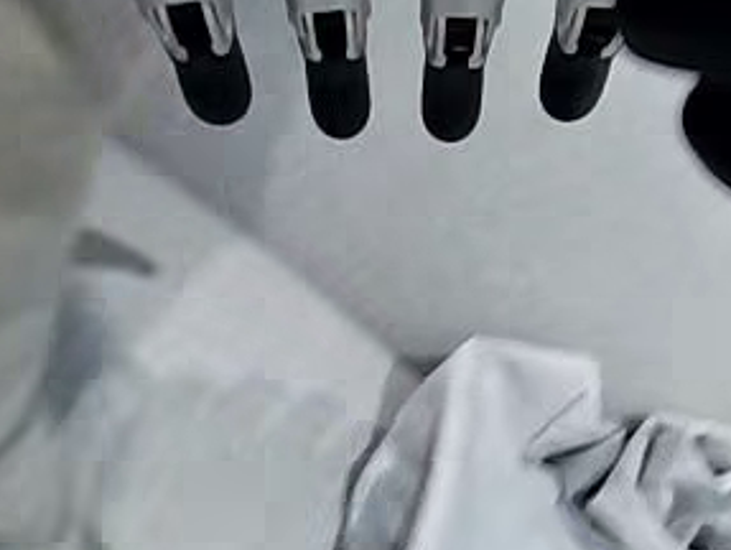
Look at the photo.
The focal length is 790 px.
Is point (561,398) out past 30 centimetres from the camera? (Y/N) Y
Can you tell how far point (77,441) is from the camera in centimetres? 22.0
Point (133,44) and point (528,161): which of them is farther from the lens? point (528,161)
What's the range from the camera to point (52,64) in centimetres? 18.1
